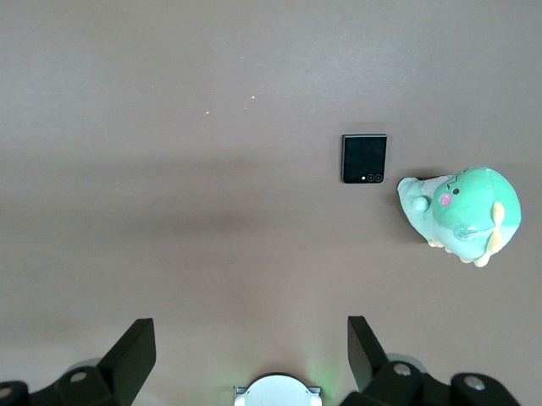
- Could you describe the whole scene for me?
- A plain, pale greyish surface fills most of the view, with a dark rectangular object and a mint-green and white soft toy on the right side. Two black gripper fingers reach in from the bottom, with a rounded white object between them at the edge.
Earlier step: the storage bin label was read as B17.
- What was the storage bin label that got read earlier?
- The storage bin label was read as B17.
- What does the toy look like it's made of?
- Soft plush fabric
- Estimate how far from the lens the plush toy at [461, 213] is.
- 42.4 cm
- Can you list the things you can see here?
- I can see a soft toy, a small dark rectangular object, two black gripper fingers and a rounded white object at the bottom edge, all against a pale surface.
